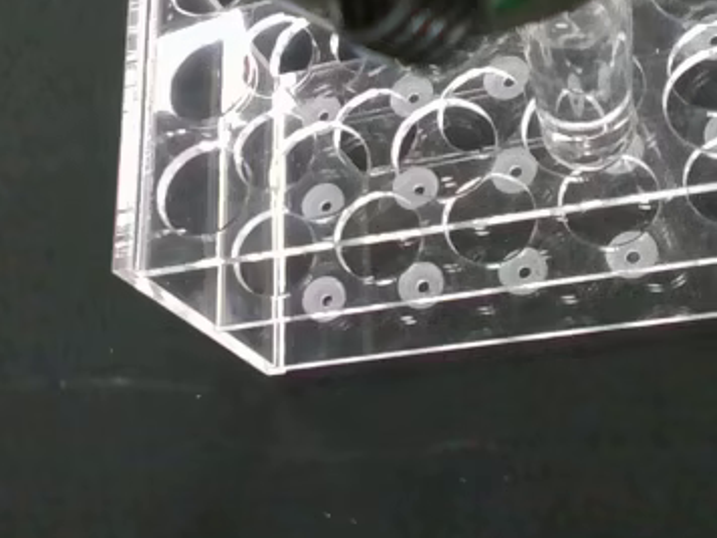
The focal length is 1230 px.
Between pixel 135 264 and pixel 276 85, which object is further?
pixel 276 85

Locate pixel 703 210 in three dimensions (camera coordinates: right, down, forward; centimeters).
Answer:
(7.6, -1.3, 27.3)

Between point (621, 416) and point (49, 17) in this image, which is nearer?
point (621, 416)

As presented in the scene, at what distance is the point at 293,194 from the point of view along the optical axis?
1.002 ft

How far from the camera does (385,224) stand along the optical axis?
11.62 inches

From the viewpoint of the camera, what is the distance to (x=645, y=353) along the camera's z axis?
0.887ft

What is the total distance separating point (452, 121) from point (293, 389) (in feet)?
0.246

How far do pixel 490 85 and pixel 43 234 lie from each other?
129mm

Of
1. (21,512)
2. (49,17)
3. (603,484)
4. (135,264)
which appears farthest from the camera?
(49,17)

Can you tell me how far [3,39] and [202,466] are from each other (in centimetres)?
15.1

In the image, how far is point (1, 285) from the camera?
0.334 m

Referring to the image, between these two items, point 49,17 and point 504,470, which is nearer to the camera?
point 504,470

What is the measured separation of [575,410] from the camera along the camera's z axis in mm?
271

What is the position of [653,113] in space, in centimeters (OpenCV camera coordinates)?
(6.5, -3.5, 27.4)

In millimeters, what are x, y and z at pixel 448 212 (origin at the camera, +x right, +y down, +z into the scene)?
(21, -13, 287)

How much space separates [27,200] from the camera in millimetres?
341

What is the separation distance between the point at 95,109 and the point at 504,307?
0.440 feet

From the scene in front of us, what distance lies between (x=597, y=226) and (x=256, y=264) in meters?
0.082

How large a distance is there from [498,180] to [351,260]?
1.57 inches

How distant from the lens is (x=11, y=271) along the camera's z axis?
334 millimetres

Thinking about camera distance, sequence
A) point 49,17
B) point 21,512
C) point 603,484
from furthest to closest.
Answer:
1. point 49,17
2. point 21,512
3. point 603,484

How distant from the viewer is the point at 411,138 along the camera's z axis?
0.299 meters

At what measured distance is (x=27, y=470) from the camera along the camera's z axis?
0.312 meters
